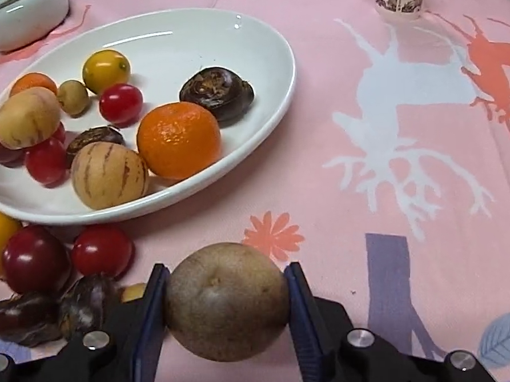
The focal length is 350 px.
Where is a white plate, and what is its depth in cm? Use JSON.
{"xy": [165, 47], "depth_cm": 31.0}
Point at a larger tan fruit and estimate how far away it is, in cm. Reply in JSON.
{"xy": [108, 173], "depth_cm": 15.9}
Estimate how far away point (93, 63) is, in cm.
25.3
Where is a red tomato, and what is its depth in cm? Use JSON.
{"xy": [102, 248], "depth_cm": 16.6}
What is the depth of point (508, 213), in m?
0.161
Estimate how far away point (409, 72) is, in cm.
25.3
